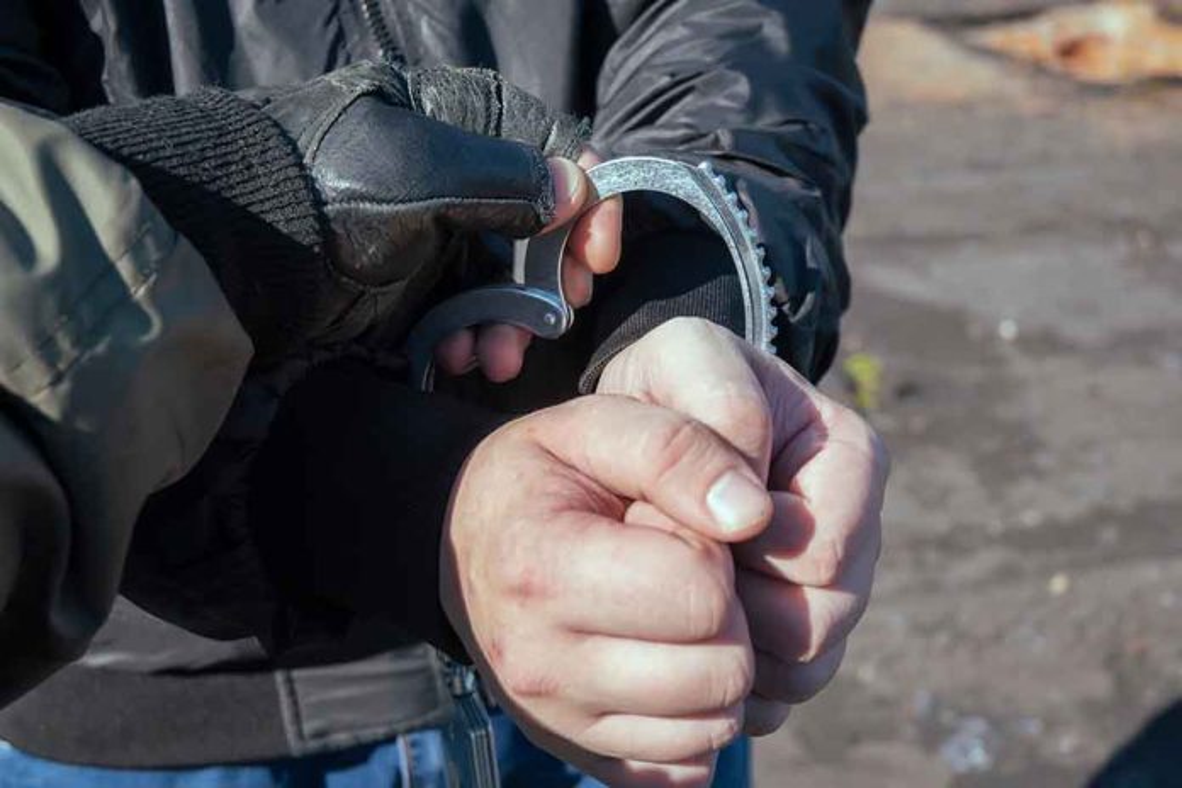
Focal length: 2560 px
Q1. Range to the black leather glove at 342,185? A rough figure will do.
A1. Somewhere near 75cm.

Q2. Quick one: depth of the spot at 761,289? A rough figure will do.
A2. Its depth is about 83cm.

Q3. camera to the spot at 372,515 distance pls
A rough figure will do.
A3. That's 80cm.

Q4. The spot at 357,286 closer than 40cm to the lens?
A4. no

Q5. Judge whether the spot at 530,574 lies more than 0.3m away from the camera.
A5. yes

